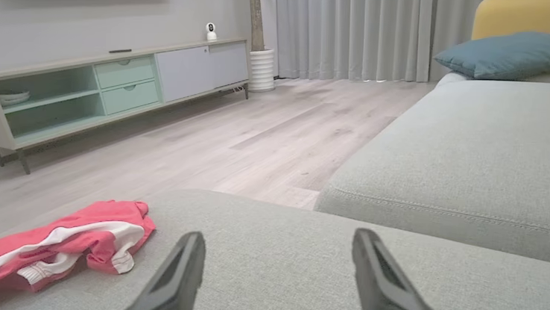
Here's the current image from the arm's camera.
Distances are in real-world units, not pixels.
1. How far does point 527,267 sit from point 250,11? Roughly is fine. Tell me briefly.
About 3.6 m.
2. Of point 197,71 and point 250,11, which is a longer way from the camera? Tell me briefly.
I think point 250,11.
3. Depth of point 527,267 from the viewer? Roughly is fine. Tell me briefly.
Looks like 0.4 m.
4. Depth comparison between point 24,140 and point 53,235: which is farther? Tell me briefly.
Point 24,140 is further away.
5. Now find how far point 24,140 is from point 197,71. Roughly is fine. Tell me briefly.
roughly 1.3 m
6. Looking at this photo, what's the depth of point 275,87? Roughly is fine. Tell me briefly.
Depth: 3.9 m.
